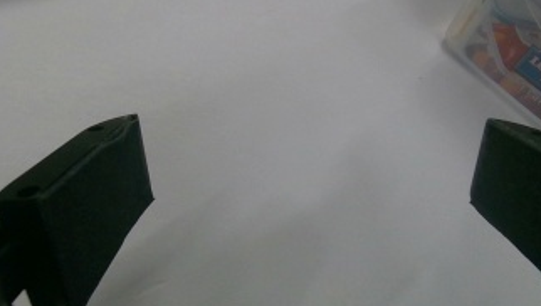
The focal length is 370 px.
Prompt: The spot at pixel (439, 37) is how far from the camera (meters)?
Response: The spot at pixel (439, 37) sits about 0.203 meters away.

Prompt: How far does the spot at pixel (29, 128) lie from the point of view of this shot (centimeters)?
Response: Its depth is about 13.5 centimeters.

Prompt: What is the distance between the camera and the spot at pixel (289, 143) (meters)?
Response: Looks like 0.148 meters.

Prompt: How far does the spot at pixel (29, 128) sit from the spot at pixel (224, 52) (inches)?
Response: About 3.3 inches.

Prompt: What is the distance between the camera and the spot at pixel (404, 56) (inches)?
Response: 7.4 inches, roughly.

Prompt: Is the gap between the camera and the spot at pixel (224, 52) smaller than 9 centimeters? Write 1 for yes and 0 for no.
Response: 0

